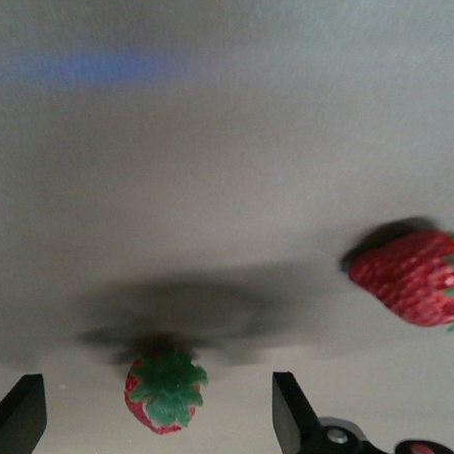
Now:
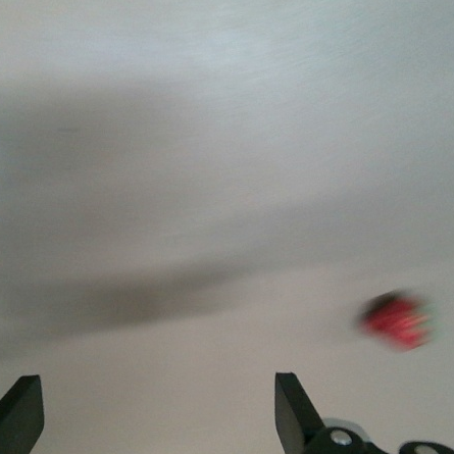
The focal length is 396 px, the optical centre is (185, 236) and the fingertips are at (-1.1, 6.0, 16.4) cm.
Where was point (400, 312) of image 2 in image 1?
[441, 252]
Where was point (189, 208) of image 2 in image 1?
out of view
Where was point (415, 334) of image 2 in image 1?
[447, 303]
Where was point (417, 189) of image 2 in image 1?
out of view
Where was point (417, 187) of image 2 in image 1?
out of view
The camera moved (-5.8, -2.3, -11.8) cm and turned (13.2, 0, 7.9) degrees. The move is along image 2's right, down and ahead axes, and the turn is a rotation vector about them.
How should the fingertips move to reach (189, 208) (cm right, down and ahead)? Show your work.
Same point in image 1: out of view, so can't triangulate
Depth by eye ~ 21.9 cm
Right of the camera = (x - centre x) * depth / focal length = (189 - 185) * 21.9 / 396 = 0.2 cm
Down from the camera = (y - centre y) * depth / focal length = (208 - 236) * 21.9 / 396 = -1.5 cm
From the fingertips = (right, down, depth) - fingertips = (0.2, -1.5, 21.9) - (-1.1, 6.0, 16.4) = (1.3, -7.5, 5.5) cm
Would closing now pinch that exact spot? no
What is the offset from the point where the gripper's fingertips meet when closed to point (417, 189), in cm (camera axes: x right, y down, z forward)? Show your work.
Same point in image 1: out of view, so can't triangulate
Depth by eye ~ 22.6 cm
Right of the camera ~ 13.4 cm
Down from the camera ~ -2.7 cm
From the fingertips = (right, down, depth) - fingertips = (13.4, -2.7, 22.6) - (-1.1, 6.0, 16.4) = (14.5, -8.7, 6.2) cm
Would closing now pinch that exact spot? no
